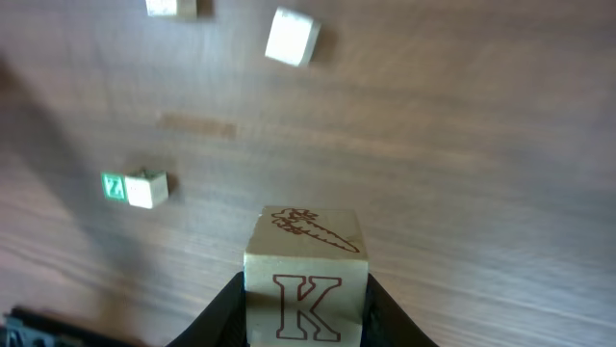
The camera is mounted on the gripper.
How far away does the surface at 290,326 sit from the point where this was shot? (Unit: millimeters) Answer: Around 84 mm.
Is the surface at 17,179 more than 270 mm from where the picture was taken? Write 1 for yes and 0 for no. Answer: 1
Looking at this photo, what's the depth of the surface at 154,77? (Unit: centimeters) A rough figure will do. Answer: Its depth is about 31 cm.
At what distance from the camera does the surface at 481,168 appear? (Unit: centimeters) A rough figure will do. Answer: The depth is 26 cm.
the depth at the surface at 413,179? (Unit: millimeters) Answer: It's 276 mm away.
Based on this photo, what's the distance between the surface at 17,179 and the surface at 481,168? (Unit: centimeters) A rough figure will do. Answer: Best guess: 55 cm.
